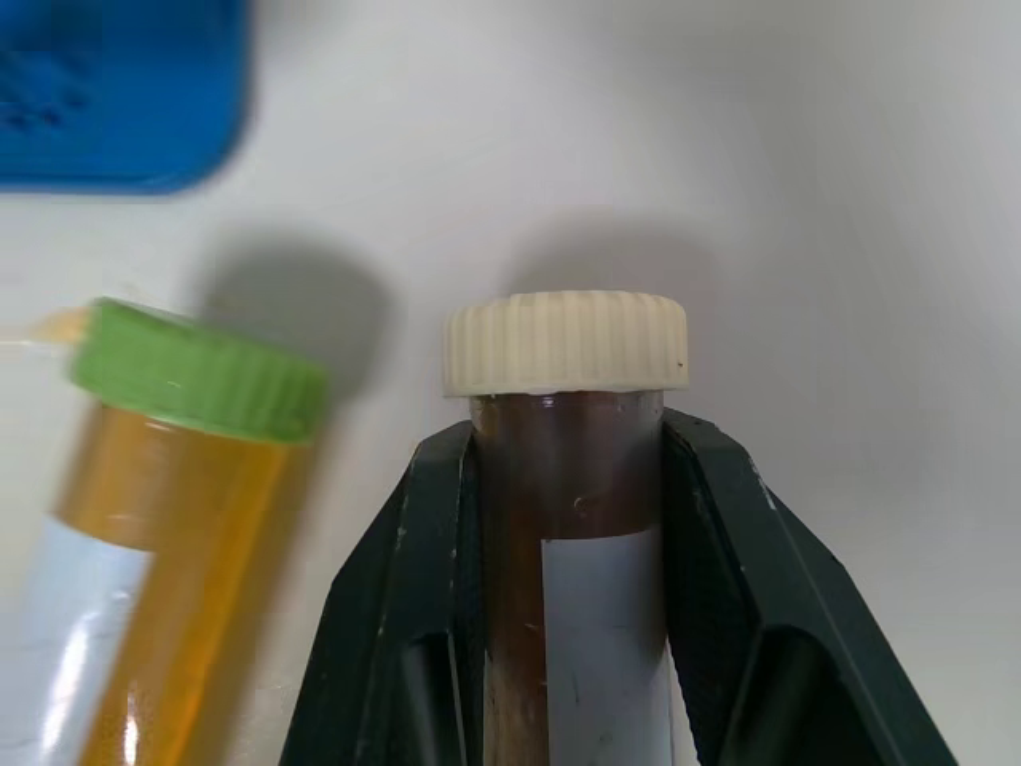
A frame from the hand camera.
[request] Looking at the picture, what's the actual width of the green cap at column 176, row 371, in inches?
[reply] Around 0.5 in, I'd say.
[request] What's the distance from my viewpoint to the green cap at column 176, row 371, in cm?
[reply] 8.3 cm.
